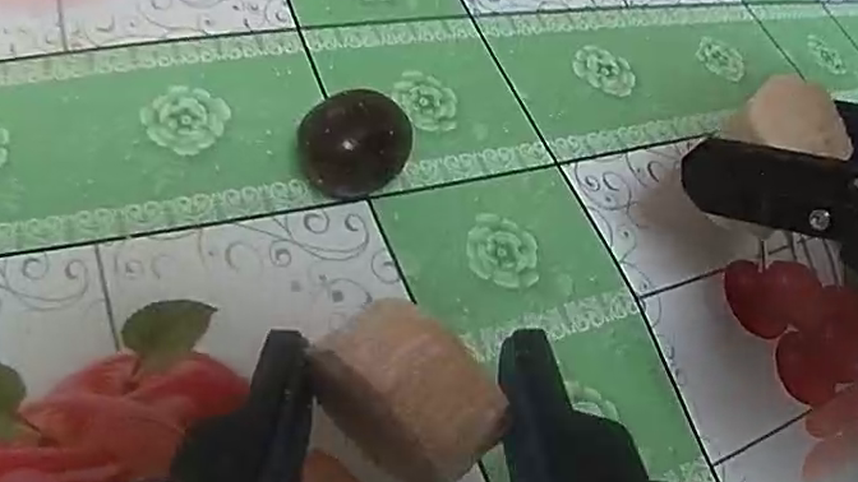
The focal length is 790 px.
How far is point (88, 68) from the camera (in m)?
0.195
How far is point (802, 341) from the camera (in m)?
0.201
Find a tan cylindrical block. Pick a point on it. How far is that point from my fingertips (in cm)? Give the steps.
Where the fingertips would meet: at (399, 354), depth ≈ 13.1 cm
Tan cylindrical block: at (415, 407), depth ≈ 10.2 cm
Ahead = object depth − fingertip depth = 10.2 − 13.1 = -2.9 cm
Right of the fingertips ≈ 0.2 cm
Down from the fingertips ≈ 0.0 cm
Distance = √(ahead² + right² + down²) = √((-2.9)² + 0.2² + 0.0²) = 2.9 cm
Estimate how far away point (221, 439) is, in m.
0.089
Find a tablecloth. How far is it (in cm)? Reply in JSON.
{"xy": [184, 190], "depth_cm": 18.1}
